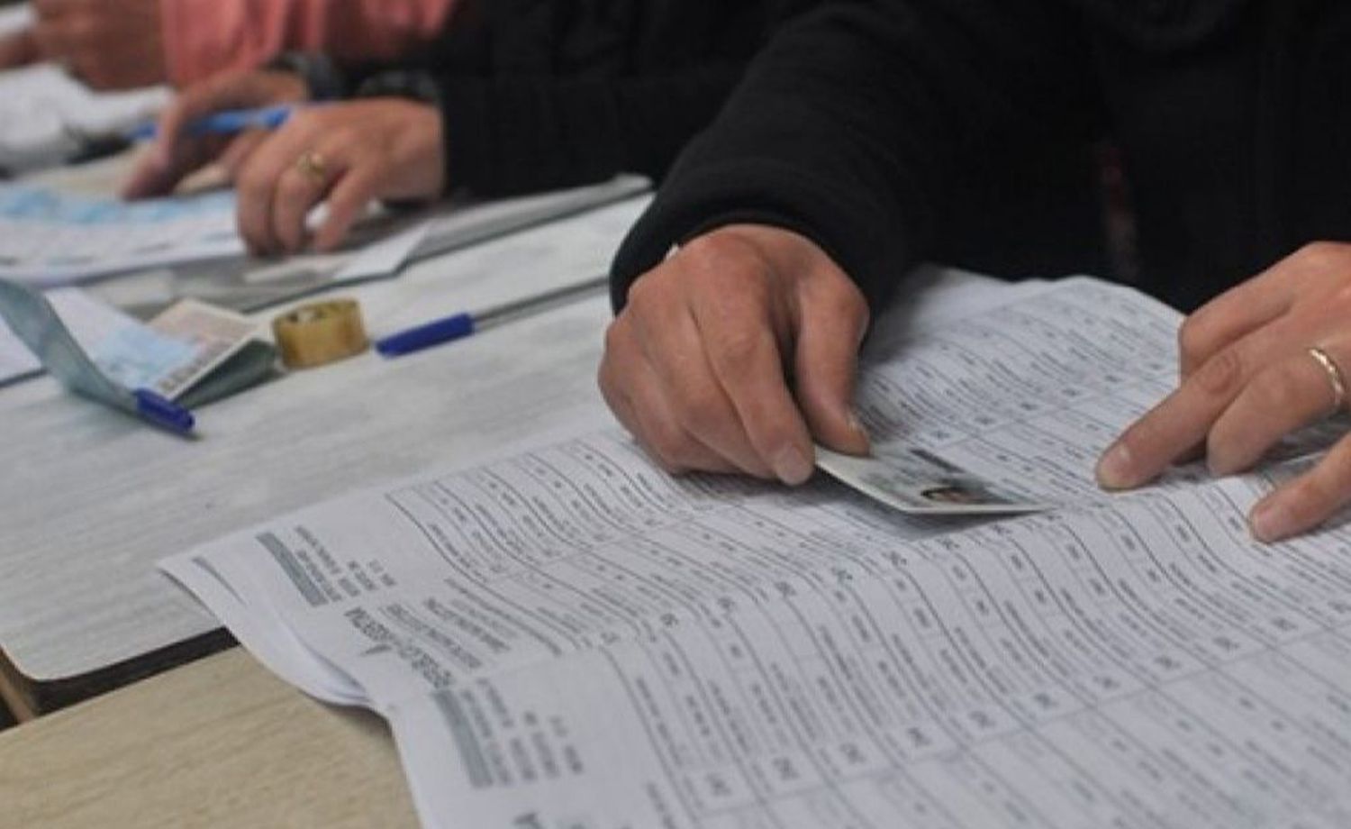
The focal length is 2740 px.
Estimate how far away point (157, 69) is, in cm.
204.7
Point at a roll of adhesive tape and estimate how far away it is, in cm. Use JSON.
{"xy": [321, 332], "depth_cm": 151.8}
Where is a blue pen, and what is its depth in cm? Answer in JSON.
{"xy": [478, 319], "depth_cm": 155.9}
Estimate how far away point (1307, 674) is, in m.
1.069
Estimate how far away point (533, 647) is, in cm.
112.1
